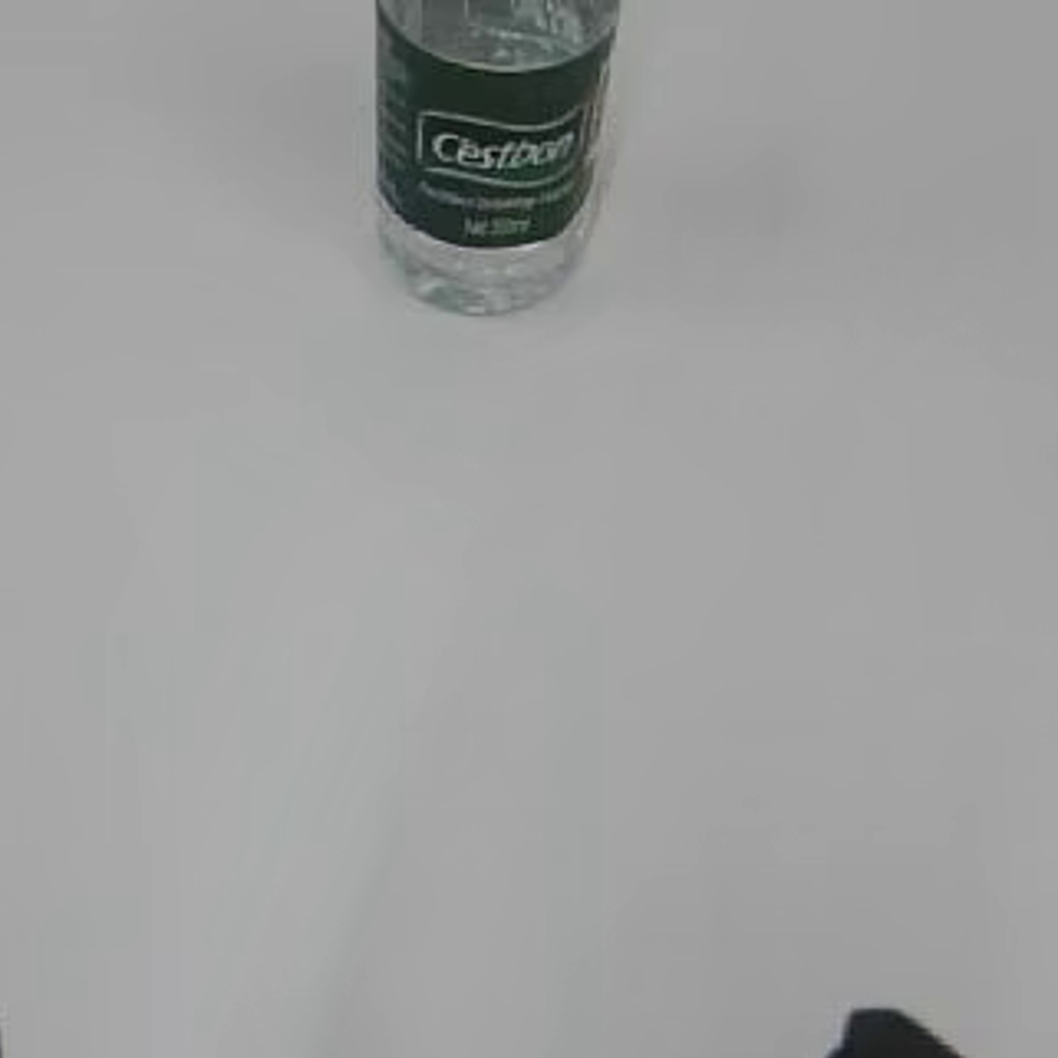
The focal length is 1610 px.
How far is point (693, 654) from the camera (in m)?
0.40
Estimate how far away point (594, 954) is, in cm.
35.4
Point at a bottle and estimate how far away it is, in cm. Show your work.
Position in the image: (492, 156)
Endpoints: (374, 158), (601, 158)
Size in pixels = 601 − 374 = 227 px
Physical size ≈ 5.9 cm
Distance from the camera = focal length × physical size ÷ size in pixels = 1610 × 5.9 ÷ 227 = 41.8 cm
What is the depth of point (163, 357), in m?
0.44
